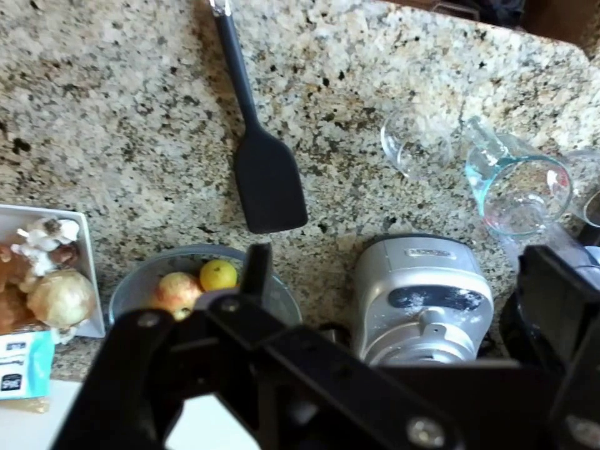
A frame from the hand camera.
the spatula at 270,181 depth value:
0.674 metres
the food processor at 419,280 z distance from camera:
0.641 metres
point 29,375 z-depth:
0.739 metres
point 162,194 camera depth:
0.706 metres
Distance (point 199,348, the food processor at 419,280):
0.565 metres
